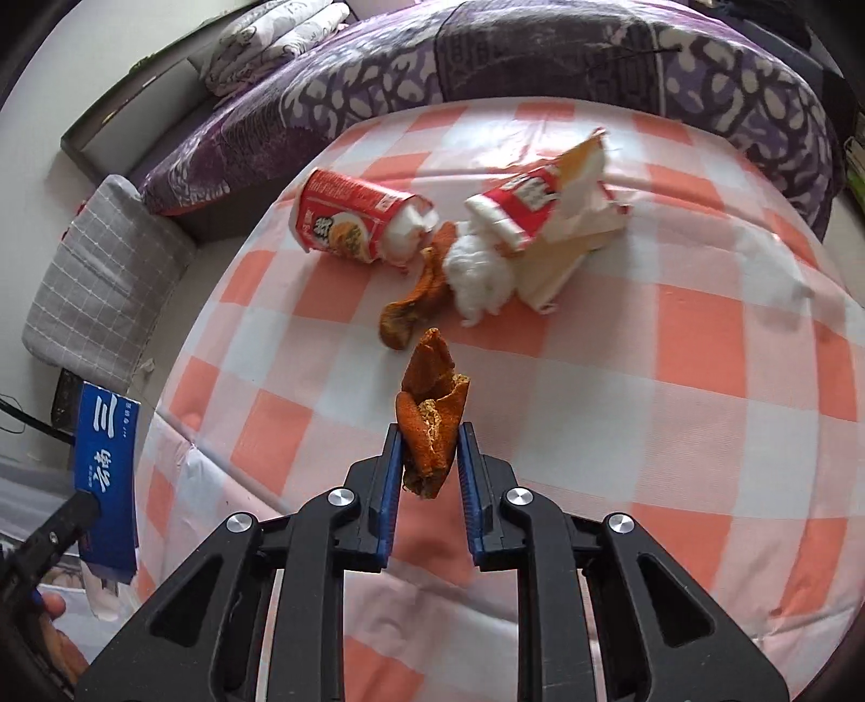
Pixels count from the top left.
the dried orange peel at (431, 403) longest dimension ... 6 cm
the dried orange peel at (431, 403) span across ... 2 cm
